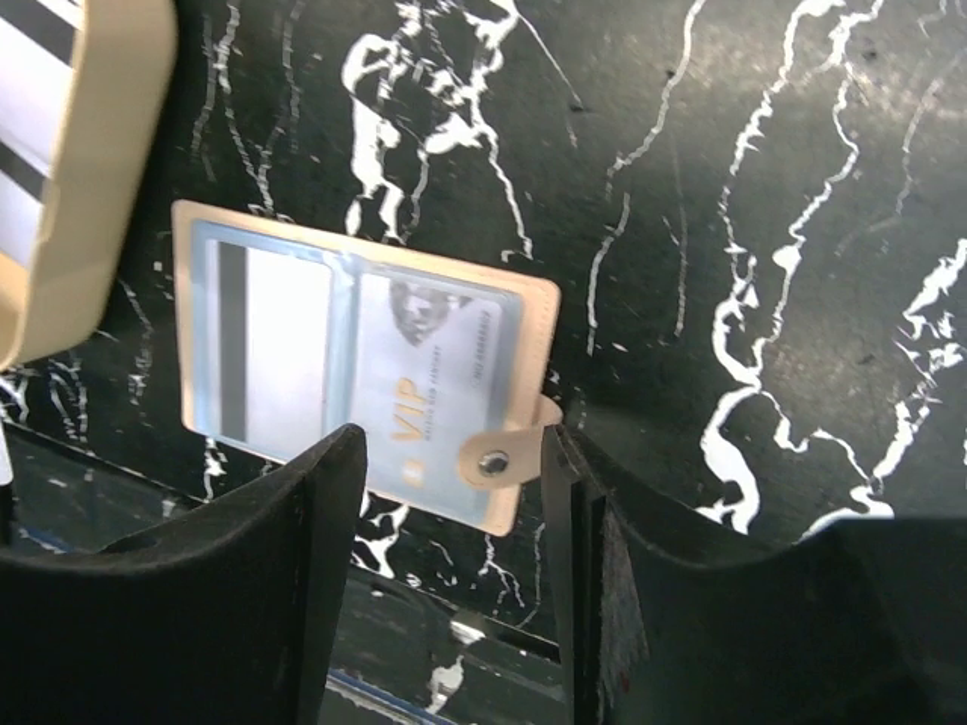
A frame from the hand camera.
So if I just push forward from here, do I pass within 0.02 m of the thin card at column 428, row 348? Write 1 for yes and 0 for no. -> 0
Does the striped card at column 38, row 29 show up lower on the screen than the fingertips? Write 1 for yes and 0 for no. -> 0.
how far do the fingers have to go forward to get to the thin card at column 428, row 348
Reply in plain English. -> For the fingertips to be even with the thin card at column 428, row 348, the arm must advance 5.9 cm.
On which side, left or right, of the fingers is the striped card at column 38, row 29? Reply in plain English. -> To line up with the striped card at column 38, row 29, the gripper must shift left.
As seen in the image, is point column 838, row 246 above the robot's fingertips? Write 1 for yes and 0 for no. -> 1.
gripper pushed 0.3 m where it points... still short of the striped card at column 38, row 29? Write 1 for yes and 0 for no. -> 0
